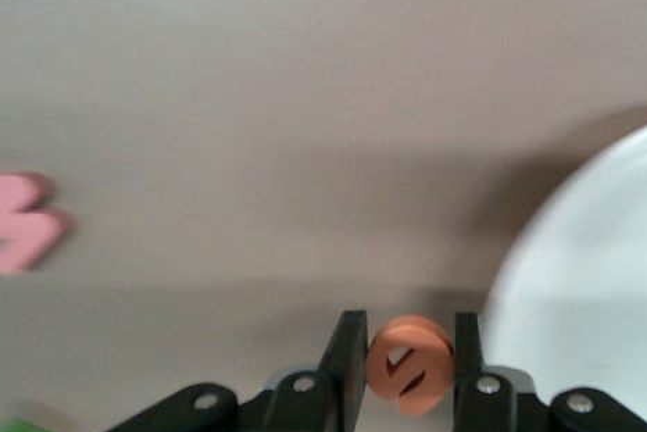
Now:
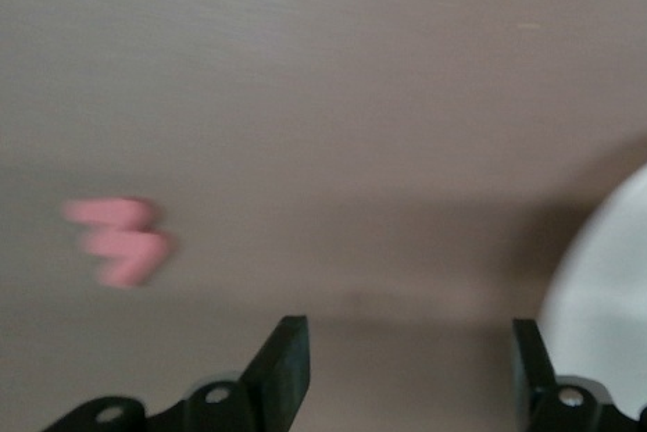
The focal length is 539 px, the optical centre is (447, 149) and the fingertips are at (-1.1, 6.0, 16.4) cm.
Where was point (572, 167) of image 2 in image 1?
[532, 143]
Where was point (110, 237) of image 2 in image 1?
out of view
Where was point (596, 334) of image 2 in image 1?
[547, 319]
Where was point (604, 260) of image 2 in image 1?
[559, 245]
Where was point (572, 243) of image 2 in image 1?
[528, 224]
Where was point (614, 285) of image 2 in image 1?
[568, 270]
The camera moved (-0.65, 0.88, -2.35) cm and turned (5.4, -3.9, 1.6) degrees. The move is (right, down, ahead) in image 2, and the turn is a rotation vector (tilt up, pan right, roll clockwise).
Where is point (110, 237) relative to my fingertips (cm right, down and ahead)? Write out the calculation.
Match in image 1: out of view, so can't triangulate
Estimated depth ≈ 20.5 cm
Right of the camera ≈ -13.0 cm
Down from the camera ≈ 3.4 cm
Offset = (right, down, depth) − fingertips = (-13.0, 3.4, 20.5) − (-1.1, 6.0, 16.4) = (-11.9, -2.6, 4.1) cm
Between the fingers? no
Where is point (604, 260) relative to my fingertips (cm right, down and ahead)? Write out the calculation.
Match in image 1: (559, 245)
Lens distortion: small
With the camera's turn undone = (559, 245) rotated by (-5.4, 3.9, -1.6) degrees = (604, 297)
Parallax in y = 297 − 260 = 37 px
Pixels from centre = 297 − 149 = 148 px
Depth = (focal length × move down − pixels from centre × move ahead) ÷ parallax = (539 × 0.88 − 148 × (-2.35)) ÷ 37 = (474.32 − (-347.8)) ÷ 37 = 822.12 ÷ 37 = 22.2 cm
Right of the camera = (x − centre x) × depth ÷ focal length = (604 − 447) × 22.2 ÷ 539 = 6.5 cm
Down from the camera = (y − centre y) × depth ÷ focal length = (260 − 149) × 22.2 ÷ 539 = 4.6 cm
Offset = (right, down, depth) − fingertips = (6.5, 4.6, 22.2) − (-1.1, 6.0, 16.4) = (7.6, -1.4, 5.8) cm
Between the fingers? no
